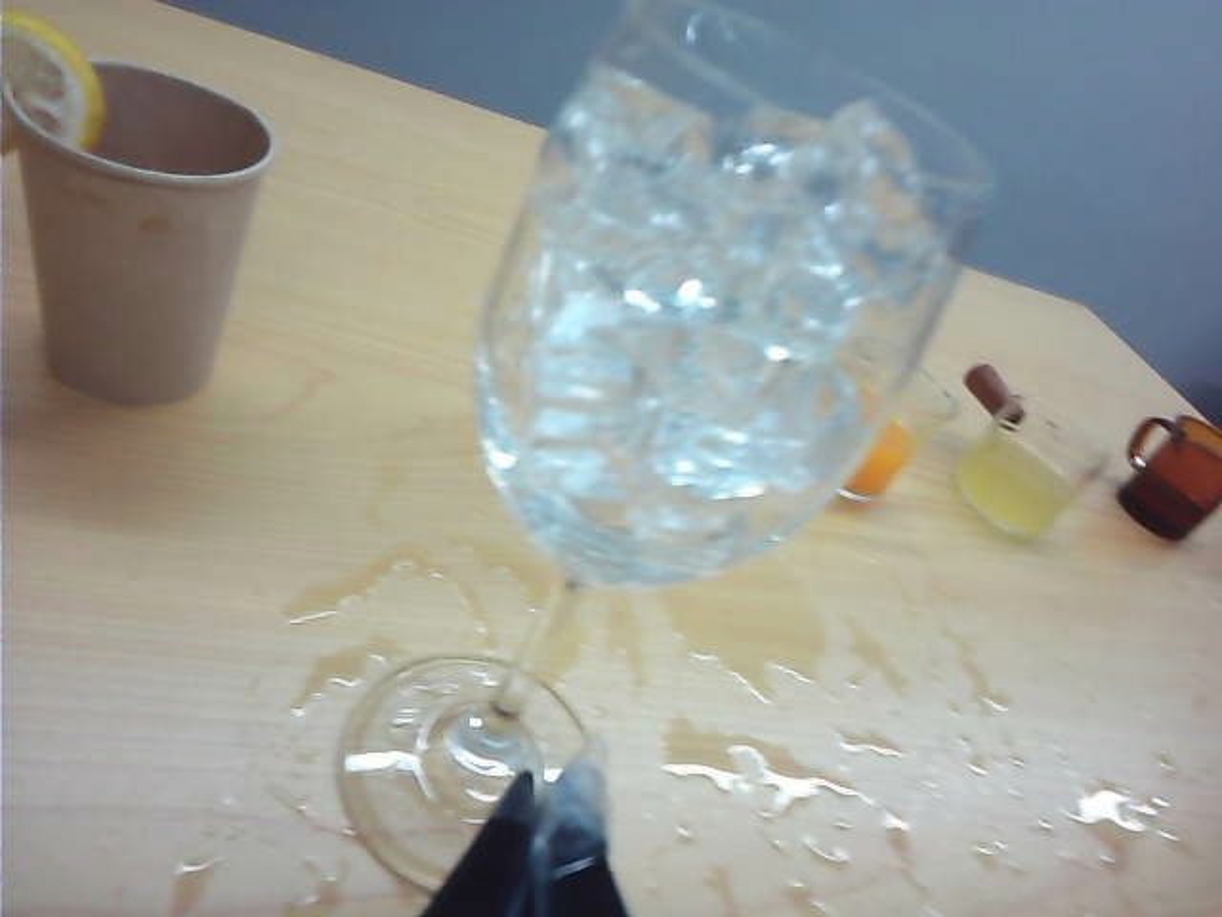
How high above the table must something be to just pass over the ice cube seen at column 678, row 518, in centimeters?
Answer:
14
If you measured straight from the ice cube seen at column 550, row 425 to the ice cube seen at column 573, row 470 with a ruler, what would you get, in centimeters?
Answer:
1
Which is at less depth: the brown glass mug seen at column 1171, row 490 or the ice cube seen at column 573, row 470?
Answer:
ice cube
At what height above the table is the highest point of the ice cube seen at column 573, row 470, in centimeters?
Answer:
14
